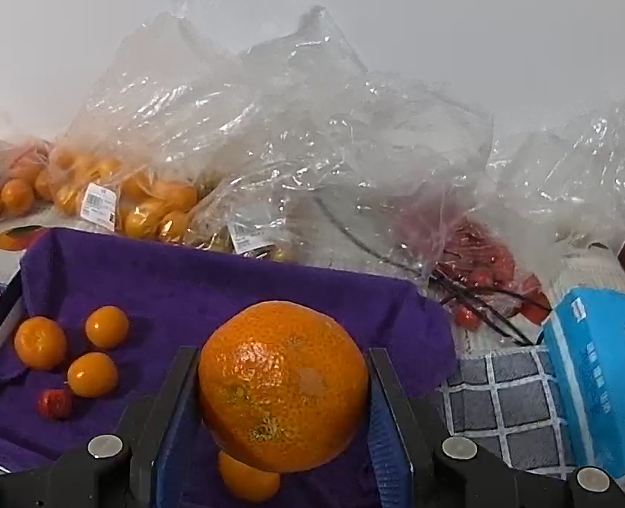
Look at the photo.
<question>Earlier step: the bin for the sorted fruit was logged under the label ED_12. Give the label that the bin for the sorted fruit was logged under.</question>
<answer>ED_12</answer>
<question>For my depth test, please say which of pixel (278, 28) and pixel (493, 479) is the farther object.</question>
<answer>pixel (278, 28)</answer>
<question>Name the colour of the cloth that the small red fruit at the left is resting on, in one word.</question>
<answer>Purple</answer>
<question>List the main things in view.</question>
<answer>Orange fruits, a small red fruit, purple cloth, clear plastic bags, blue package, checked cloth, dark cables, gripper jaws</answer>
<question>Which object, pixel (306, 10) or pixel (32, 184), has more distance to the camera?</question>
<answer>pixel (32, 184)</answer>
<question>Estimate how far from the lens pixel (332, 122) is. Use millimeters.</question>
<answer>321 mm</answer>
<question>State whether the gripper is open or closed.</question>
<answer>The gripper is partly open, with its jaws on either side of a large orange fruit.</answer>
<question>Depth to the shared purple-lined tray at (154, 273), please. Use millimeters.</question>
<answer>373 mm</answer>
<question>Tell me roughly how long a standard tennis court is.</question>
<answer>A standard tennis court is about 23.8 metres (78 feet) long.</answer>
